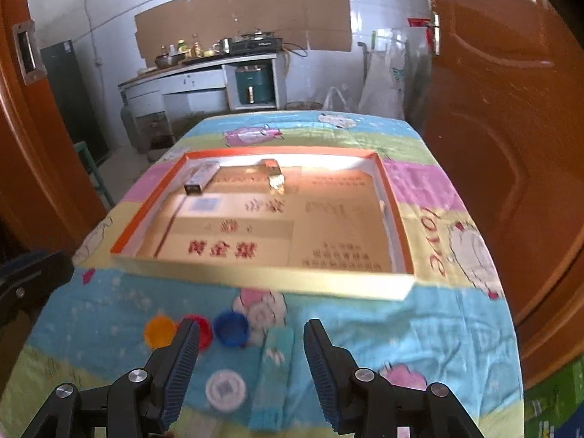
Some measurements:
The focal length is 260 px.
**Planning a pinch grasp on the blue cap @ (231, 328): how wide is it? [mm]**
About 30 mm

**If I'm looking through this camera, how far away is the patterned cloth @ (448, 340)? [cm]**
About 17.0 cm

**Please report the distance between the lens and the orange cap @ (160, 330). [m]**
About 0.209 m

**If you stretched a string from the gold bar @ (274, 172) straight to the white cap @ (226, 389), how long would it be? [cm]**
About 26.3 cm

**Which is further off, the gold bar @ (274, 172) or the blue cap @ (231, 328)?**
The gold bar

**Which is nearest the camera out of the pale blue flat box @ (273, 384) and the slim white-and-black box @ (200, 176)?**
The pale blue flat box

